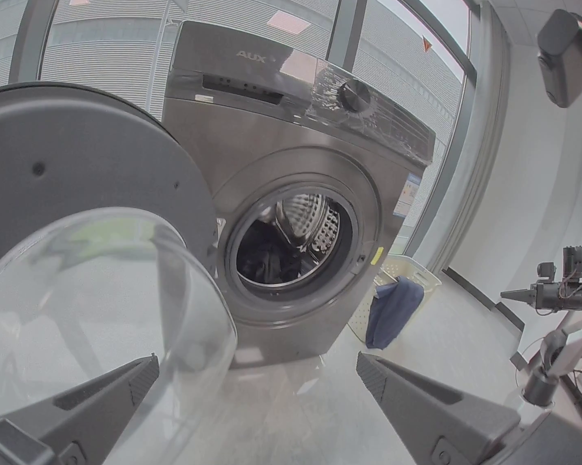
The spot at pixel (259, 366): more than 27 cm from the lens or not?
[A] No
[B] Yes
B
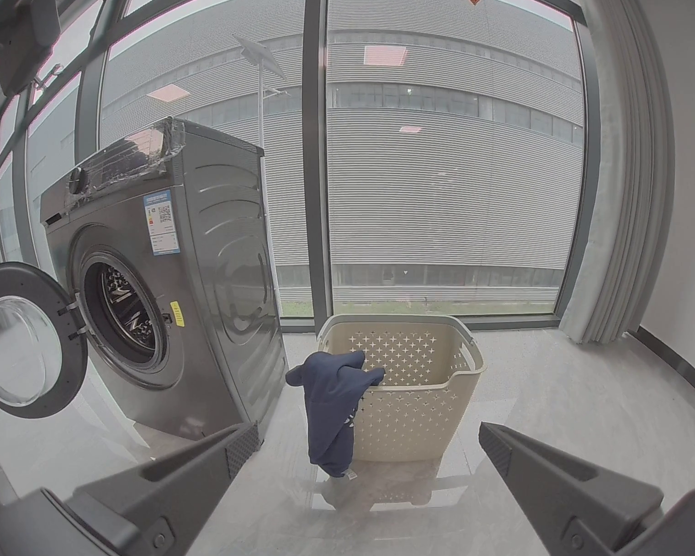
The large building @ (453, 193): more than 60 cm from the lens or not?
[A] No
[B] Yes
B
